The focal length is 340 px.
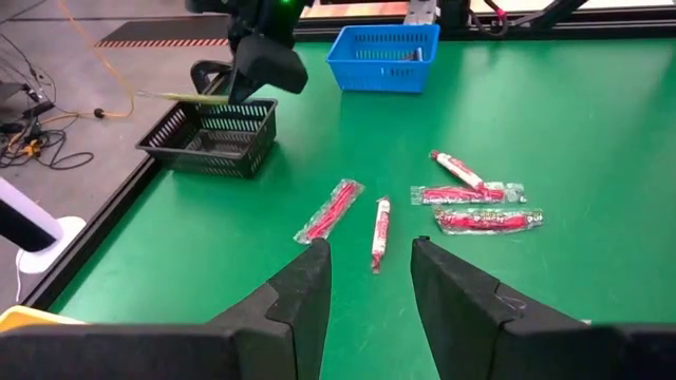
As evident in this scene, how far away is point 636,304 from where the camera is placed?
0.887 ft

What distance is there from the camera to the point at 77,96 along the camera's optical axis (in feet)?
8.308

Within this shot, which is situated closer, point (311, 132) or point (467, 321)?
point (467, 321)

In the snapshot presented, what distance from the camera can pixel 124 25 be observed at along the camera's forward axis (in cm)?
340.4

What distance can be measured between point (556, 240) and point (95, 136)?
8.391ft

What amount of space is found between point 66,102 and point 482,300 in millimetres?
3256

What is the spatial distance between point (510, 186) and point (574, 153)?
9.1cm

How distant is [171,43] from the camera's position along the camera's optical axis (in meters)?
2.948

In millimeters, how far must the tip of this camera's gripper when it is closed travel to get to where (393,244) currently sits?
235

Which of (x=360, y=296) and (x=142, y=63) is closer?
(x=360, y=296)

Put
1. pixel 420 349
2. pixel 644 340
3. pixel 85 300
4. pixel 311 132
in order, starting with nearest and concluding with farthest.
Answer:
1. pixel 644 340
2. pixel 420 349
3. pixel 85 300
4. pixel 311 132

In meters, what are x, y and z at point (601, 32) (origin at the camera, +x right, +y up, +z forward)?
(0.401, 0.249, 0.521)

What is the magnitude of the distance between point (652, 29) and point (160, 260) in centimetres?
74.1

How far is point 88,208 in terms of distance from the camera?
1709mm

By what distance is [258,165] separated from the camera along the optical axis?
0.431 meters

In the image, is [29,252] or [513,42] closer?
[513,42]

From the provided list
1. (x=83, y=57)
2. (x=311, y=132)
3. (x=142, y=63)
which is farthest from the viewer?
(x=83, y=57)

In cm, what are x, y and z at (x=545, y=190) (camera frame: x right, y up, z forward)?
(21.4, 0.3, 35.5)

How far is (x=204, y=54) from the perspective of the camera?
2715 mm

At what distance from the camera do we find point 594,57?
0.496 metres

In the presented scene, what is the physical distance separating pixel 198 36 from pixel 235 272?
3.204 meters

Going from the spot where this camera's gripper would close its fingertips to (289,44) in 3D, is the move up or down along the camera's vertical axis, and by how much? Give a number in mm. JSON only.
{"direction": "up", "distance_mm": 172}

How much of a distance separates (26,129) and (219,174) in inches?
106.01

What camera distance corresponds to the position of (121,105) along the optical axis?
2.354m

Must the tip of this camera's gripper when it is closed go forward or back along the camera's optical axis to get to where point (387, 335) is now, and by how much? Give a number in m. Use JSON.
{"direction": "forward", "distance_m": 0.174}

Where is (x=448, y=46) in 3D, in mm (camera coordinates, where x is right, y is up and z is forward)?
(181, 247, 574)

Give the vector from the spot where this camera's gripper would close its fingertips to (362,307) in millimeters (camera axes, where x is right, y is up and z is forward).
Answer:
(9, -81, 191)
